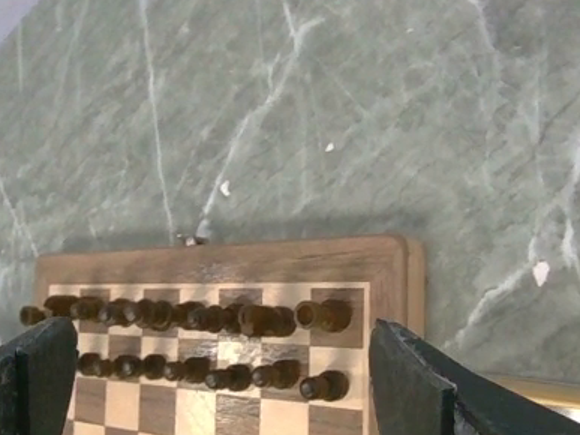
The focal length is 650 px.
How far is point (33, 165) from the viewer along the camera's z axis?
525mm

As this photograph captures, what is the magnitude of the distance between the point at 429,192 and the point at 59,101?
322mm

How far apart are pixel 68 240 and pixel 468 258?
30.6 cm

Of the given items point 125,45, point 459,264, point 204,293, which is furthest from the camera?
point 125,45

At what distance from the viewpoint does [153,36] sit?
18.40 inches

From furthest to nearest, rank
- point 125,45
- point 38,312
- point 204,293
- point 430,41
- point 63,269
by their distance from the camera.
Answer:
point 125,45 > point 63,269 > point 38,312 > point 204,293 > point 430,41

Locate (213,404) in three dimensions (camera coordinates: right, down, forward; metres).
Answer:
(-0.044, 0.107, 0.366)

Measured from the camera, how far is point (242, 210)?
405mm

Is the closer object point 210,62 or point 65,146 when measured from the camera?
point 210,62

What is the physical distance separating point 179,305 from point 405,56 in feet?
0.60

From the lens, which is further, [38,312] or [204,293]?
[38,312]

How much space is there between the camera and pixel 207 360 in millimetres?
372

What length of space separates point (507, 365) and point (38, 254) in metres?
0.37

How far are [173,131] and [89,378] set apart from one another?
177mm

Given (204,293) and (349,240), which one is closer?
(349,240)

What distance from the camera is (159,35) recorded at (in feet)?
1.52

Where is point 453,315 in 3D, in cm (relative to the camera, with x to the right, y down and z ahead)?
(8.1, 4.9, 32.7)

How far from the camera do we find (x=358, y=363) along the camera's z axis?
322 millimetres

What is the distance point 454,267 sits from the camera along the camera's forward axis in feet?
1.08

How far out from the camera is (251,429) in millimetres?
350

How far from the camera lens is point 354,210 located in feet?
1.19

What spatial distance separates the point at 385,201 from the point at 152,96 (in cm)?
19.8

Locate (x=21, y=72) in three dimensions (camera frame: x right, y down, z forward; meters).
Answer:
(-0.230, -0.124, 0.549)
